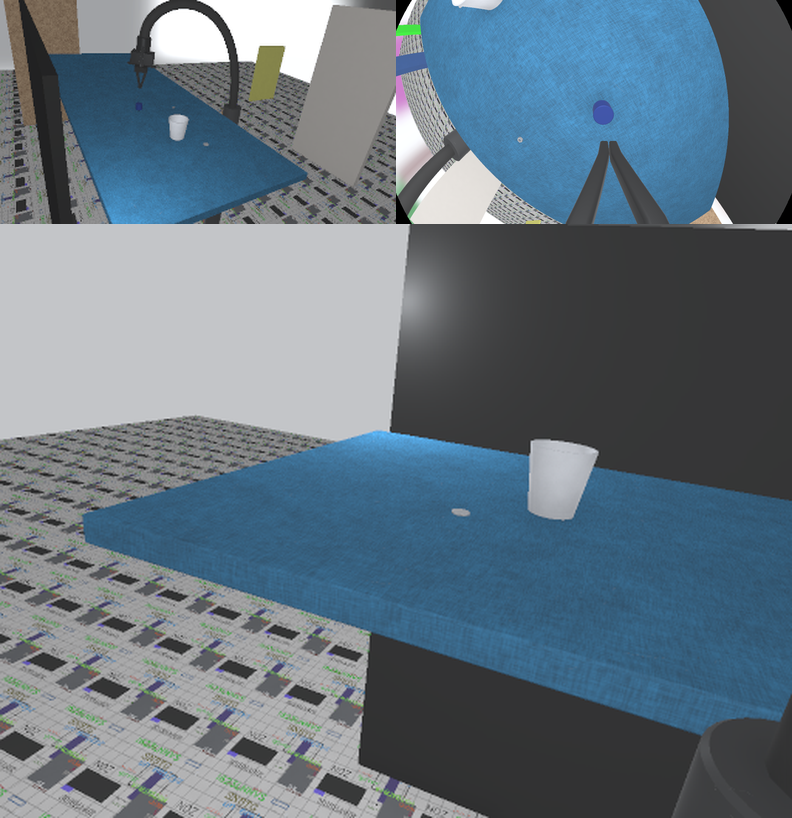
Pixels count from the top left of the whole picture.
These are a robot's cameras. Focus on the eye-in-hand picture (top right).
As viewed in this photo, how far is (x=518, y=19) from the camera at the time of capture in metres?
0.16

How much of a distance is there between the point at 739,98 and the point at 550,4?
54.1cm

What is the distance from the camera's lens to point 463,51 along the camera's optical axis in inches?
6.31

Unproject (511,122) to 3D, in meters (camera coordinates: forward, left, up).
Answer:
(0.218, 0.157, -0.019)

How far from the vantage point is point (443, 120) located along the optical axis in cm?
119.6

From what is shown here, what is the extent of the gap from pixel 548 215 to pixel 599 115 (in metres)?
0.42

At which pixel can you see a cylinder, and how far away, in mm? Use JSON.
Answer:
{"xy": [602, 112], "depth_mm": 186}

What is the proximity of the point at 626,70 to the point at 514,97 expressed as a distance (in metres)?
0.19

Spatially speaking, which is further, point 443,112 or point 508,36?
point 443,112

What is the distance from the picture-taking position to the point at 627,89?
0.20m

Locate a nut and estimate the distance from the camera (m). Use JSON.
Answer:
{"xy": [519, 140], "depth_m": 0.230}

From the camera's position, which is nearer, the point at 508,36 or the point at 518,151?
the point at 508,36

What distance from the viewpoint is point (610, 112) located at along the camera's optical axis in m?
0.18

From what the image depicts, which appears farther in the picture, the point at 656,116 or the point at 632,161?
the point at 632,161

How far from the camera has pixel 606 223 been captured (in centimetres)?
37.2

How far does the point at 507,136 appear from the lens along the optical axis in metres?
0.23

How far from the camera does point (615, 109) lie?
0.22 m

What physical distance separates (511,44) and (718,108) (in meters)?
0.46

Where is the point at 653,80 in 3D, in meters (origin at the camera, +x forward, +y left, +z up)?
(0.201, -0.097, 0.052)
